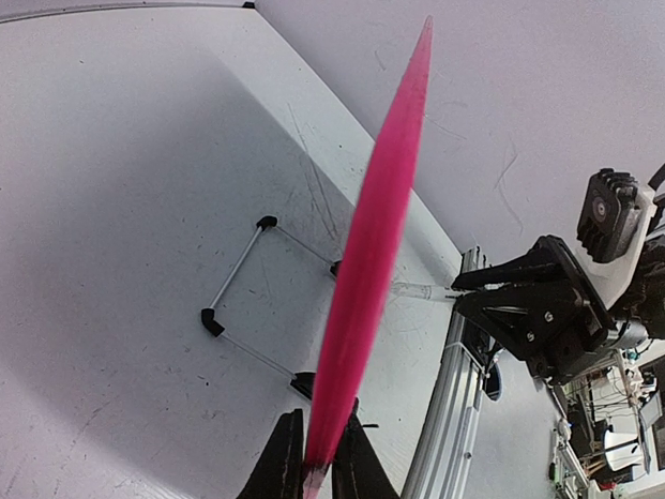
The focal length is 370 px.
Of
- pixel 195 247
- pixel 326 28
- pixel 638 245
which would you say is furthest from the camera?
pixel 326 28

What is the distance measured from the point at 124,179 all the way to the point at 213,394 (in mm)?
206

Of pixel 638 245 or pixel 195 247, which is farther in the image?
pixel 195 247

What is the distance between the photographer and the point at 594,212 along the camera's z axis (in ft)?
0.616

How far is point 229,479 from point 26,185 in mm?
287

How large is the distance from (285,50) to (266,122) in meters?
0.269

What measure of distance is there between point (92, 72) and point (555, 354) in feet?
1.665

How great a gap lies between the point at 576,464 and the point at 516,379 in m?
0.371

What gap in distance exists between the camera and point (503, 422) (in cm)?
56.6

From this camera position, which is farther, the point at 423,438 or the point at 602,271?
the point at 423,438

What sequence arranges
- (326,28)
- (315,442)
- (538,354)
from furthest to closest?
(326,28), (538,354), (315,442)

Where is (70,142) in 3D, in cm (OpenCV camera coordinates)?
(-23.9, -9.6, 26.3)

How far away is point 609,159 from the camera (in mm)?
559

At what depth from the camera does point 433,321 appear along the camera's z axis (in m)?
0.554

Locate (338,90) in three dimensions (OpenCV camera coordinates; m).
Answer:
(0.015, -0.327, 0.703)

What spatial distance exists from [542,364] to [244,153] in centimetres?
38.4

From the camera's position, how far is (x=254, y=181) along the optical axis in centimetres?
41.6

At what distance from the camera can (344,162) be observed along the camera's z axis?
58.4 centimetres

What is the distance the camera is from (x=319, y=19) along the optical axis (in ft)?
2.164

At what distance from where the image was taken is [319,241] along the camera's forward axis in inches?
17.63

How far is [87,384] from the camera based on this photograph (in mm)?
202

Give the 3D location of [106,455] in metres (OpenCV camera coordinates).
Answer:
(-0.152, 0.142, 0.188)

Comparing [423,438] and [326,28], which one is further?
[326,28]
